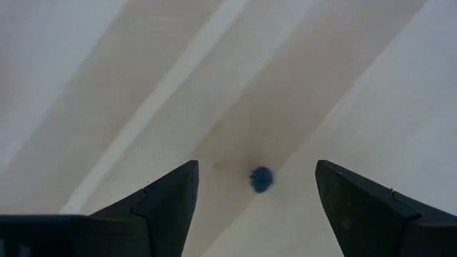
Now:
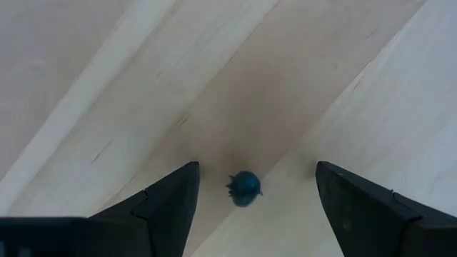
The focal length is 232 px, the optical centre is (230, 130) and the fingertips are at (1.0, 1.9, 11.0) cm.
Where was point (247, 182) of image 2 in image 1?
[263, 175]
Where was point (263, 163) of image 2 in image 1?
[275, 160]
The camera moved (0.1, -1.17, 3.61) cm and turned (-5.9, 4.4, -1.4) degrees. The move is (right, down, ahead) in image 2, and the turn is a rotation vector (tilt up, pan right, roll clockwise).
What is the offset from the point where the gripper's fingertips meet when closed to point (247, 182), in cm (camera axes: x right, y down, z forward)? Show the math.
Match in image 1: (263, 175)
Lens distortion: small
Corrected for the turn = (263, 175) rotated by (5.9, -4.4, 1.4) degrees = (244, 151)
Parallax in y = 151 - 182 = -31 px
Pixels from centre = 151 - 130 = 21 px
Depth = (focal length * move down - pixels from centre * move ahead) / parallax = (232 * (-1.17) - 21 * 3.61) / (-31) = (-271.44 - 75.81) / (-31) = -347.25 / (-31) = 11.2 cm
Right of the camera = (x - centre x) * depth / focal length = (247 - 230) * 11.2 / 232 = 0.8 cm
Down from the camera = (y - centre y) * depth / focal length = (182 - 130) * 11.2 / 232 = 2.5 cm
Offset = (right, down, depth) - fingertips = (0.8, 2.5, 11.2) - (1.0, 1.9, 11.0) = (-0.2, 0.6, 0.2) cm
Between the fingers? yes
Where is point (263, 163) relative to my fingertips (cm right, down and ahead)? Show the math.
Match in image 1: (275, 160)
Lens distortion: small
Corrected for the turn = (275, 160) rotated by (5.9, -4.4, 1.4) degrees = (256, 137)
Parallax in y = 137 - 163 = -26 px
Pixels from centre = 137 - 130 = 7 px
Depth = (focal length * move down - pixels from centre * move ahead) / parallax = (232 * (-1.17) - 7 * 3.61) / (-26) = (-271.44 - 25.27) / (-26) = -296.71 / (-26) = 11.4 cm
Right of the camera = (x - centre x) * depth / focal length = (263 - 230) * 11.4 / 232 = 1.6 cm
Down from the camera = (y - centre y) * depth / focal length = (163 - 130) * 11.4 / 232 = 1.6 cm
Offset = (right, down, depth) - fingertips = (1.6, 1.6, 11.4) - (1.0, 1.9, 11.0) = (0.6, -0.3, 0.4) cm
Between the fingers? maybe
